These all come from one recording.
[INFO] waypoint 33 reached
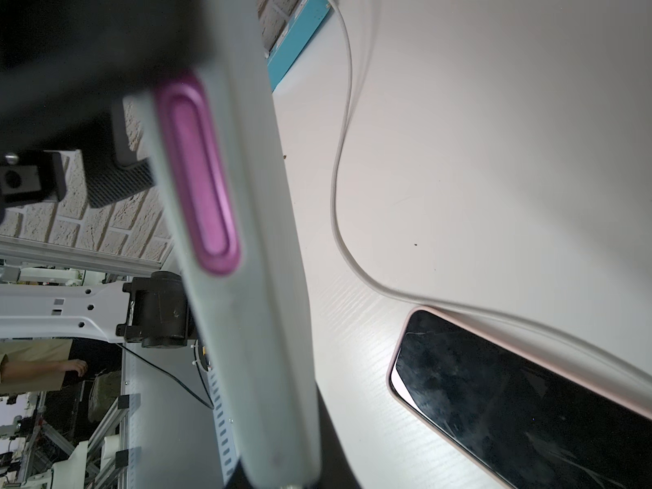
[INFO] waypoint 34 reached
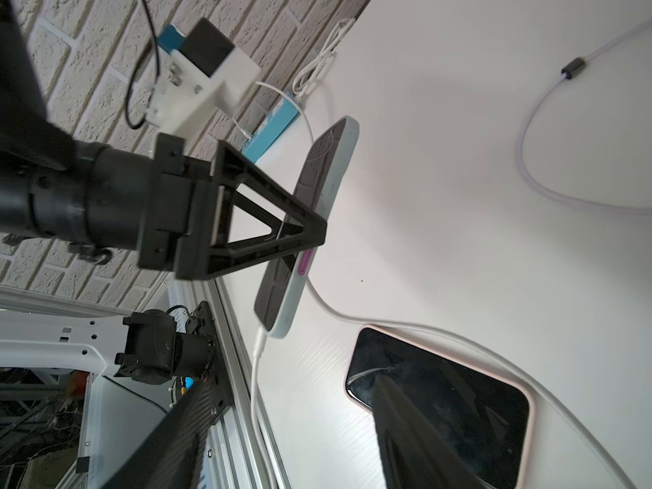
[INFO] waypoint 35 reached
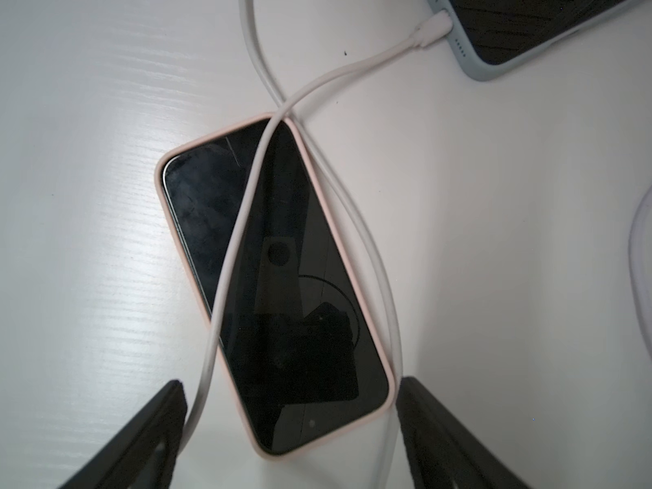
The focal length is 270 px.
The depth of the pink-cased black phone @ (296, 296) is 141 millimetres.
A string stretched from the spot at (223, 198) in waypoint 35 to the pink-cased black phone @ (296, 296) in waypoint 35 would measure 61 millimetres.
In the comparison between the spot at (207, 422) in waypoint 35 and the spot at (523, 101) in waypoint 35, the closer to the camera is the spot at (207, 422) in waypoint 35.
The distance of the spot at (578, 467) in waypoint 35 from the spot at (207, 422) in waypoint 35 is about 203 millimetres.
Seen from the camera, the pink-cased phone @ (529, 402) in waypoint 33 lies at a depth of 188 millimetres.
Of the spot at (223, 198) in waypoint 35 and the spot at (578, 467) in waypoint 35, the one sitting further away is the spot at (578, 467) in waypoint 35.
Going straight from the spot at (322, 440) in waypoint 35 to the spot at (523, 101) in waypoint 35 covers 209 millimetres.
